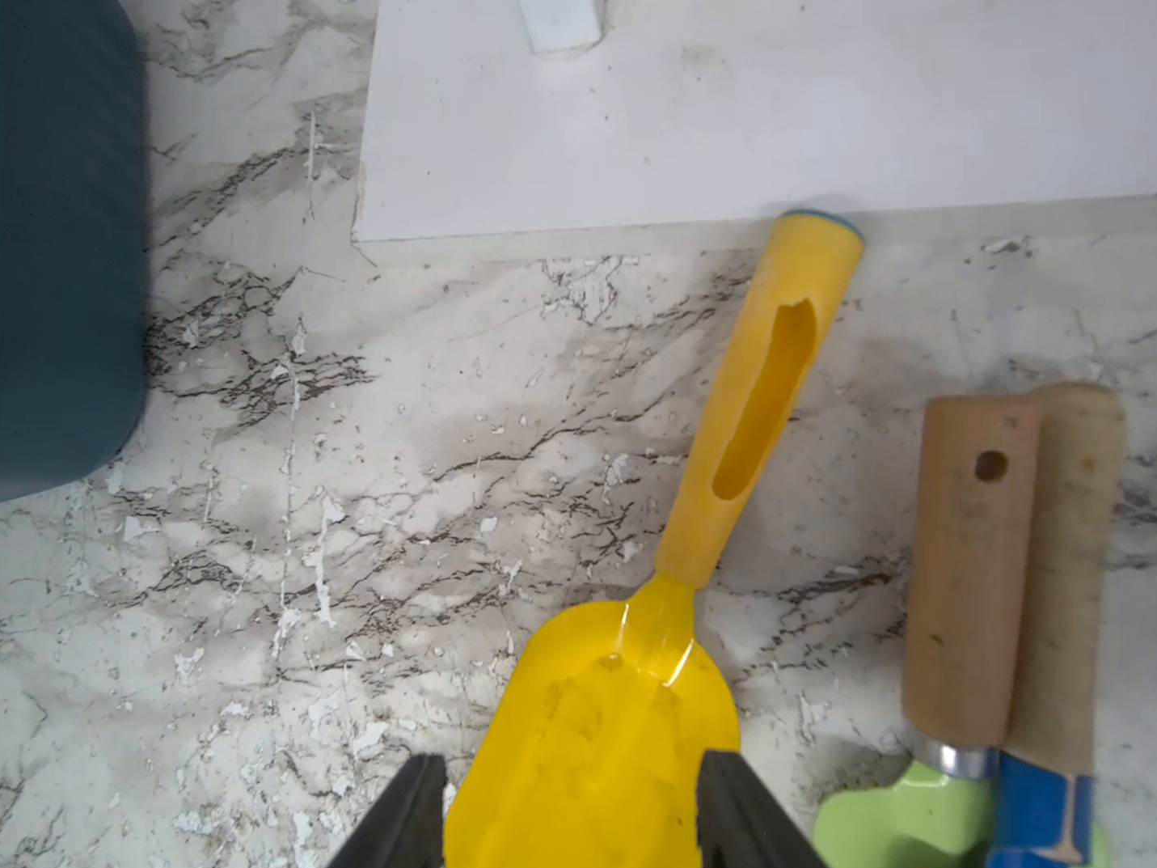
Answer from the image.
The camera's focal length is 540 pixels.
Turn the image a quarter turn counterclockwise. Which of the shovel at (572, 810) or the pale wooden handle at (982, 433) would then be further left?
the pale wooden handle
Suppose the pale wooden handle gets flicked horizontally so it leaves the picture as soon as possible. Does it go right or left?
right
A curtain drawn across the picture starting from the left side would cover which first, the shovel or the pale wooden handle?
the shovel
